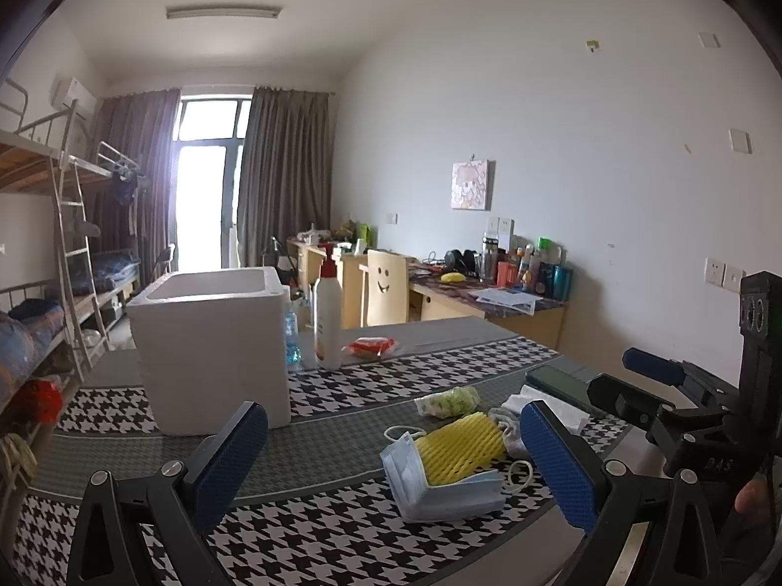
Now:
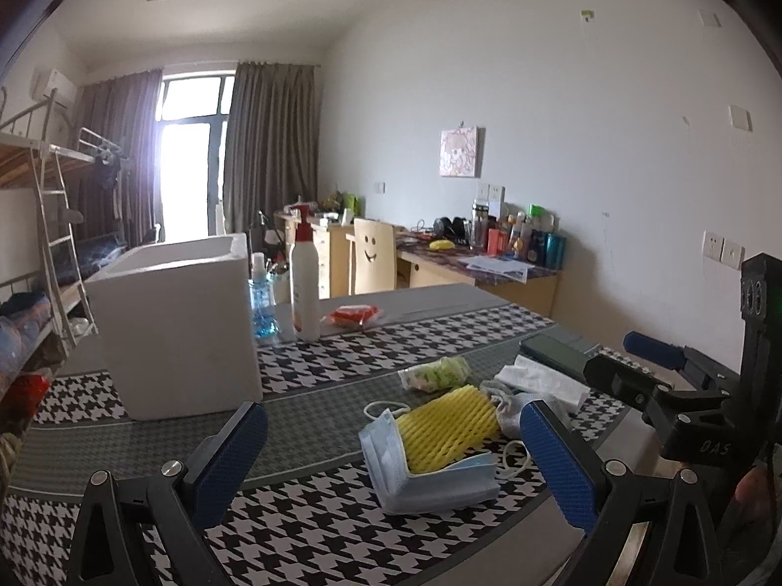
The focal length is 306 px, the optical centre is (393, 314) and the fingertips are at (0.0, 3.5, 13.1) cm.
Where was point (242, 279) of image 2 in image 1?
[279, 313]
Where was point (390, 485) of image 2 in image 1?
[410, 496]
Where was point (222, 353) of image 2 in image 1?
[257, 379]
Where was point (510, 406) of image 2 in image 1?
[515, 430]
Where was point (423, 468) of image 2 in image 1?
[438, 482]
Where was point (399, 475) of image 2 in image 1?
[418, 488]
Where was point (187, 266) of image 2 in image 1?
[227, 299]
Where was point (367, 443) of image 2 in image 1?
[388, 462]
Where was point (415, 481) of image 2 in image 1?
[433, 492]
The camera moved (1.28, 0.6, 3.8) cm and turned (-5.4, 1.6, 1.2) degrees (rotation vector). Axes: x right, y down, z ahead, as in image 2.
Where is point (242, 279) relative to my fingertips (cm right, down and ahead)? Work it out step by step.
In image 1: (279, 313)
Lens distortion: too large to triangulate
Depth ≈ 24.4 cm
Right of the camera ≈ -13.2 cm
Down from the camera ≈ -3.1 cm
From the fingertips = (right, down, depth) − fingertips = (-13.2, -3.1, 24.4) − (0.0, 3.5, 13.1) = (-13.2, -6.6, 11.3) cm
Would closing now pinch that exact spot? no
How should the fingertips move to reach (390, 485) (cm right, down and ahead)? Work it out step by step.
In image 1: (410, 496)
Lens distortion: too large to triangulate
Depth ≈ 19.5 cm
Right of the camera ≈ -0.2 cm
Down from the camera ≈ 12.3 cm
From the fingertips = (right, down, depth) − fingertips = (-0.2, 12.3, 19.5) − (0.0, 3.5, 13.1) = (-0.2, 8.8, 6.4) cm
Would closing now pinch that exact spot? no
